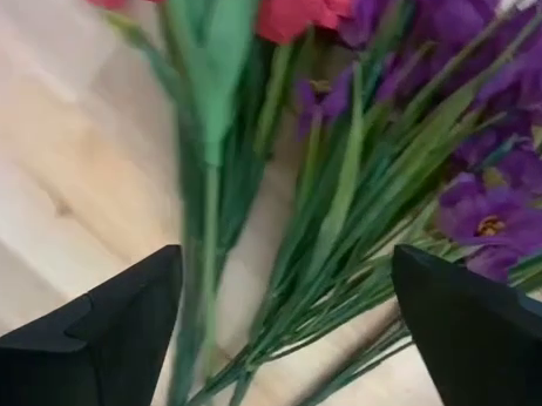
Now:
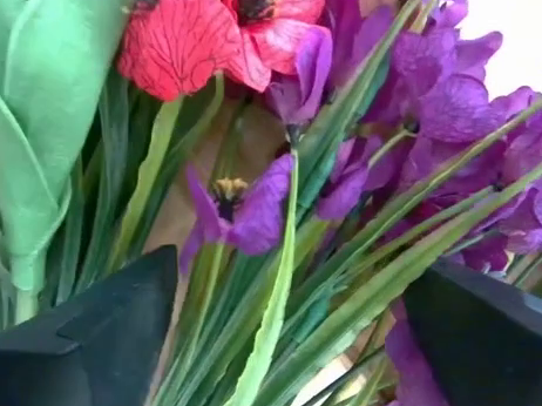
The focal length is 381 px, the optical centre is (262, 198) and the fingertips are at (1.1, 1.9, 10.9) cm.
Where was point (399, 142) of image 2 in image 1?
[429, 49]
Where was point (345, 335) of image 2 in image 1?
[399, 179]
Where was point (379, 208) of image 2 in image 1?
[419, 90]
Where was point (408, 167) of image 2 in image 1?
[436, 60]
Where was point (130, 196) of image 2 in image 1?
[263, 105]
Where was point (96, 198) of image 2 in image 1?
[246, 106]
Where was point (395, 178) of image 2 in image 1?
[429, 70]
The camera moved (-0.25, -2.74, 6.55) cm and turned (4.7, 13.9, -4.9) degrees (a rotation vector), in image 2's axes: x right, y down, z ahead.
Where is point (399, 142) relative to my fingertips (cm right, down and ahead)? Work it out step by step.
In image 1: (429, 49)
Lens distortion: small
Without the rotation = (429, 49) rotated by (-4.7, -13.9, 4.9) degrees = (334, 103)
Shift in x = 334 - 399 = -65 px
Pixels from centre = 334 - 262 = 72 px
Depth = (focal length * move right - pixels from centre * move ahead) / shift = (381 * (-0.25) - 72 * 6.55) / (-65) = (-95.25 - 471.6) / (-65) = -566.85 / (-65) = 8.7 cm
Right of the camera = (x - centre x) * depth / focal length = (399 - 262) * 8.7 / 381 = 3.1 cm
Down from the camera = (y - centre y) * depth / focal length = (142 - 198) * 8.7 / 381 = -1.3 cm
Offset = (right, down, depth) - fingertips = (3.1, -1.3, 8.7) - (1.1, 1.9, 10.9) = (2.0, -3.2, -2.2) cm
If I closed now, would that point be between the fingertips? no
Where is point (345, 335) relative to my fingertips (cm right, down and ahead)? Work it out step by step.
In image 1: (399, 179)
Lens distortion: small
Without the rotation = (399, 179) rotated by (-4.7, -13.9, 4.9) degrees = (301, 218)
Shift in y = 218 - 335 = -117 px
Pixels from centre = 218 - 198 = 20 px
Depth = (focal length * move down - pixels from centre * move ahead) / shift = (381 * (-2.74) - 20 * 6.55) / (-117) = (-1043.94 - 131) / (-117) = -1174.94 / (-117) = 10.0 cm
Right of the camera = (x - centre x) * depth / focal length = (345 - 262) * 10.0 / 381 = 2.2 cm
Down from the camera = (y - centre y) * depth / focal length = (335 - 198) * 10.0 / 381 = 3.6 cm
Offset = (right, down, depth) - fingertips = (2.2, 3.6, 10.0) - (1.1, 1.9, 10.9) = (1.1, 1.7, -0.9) cm
If I closed now, would that point be between the fingertips? maybe
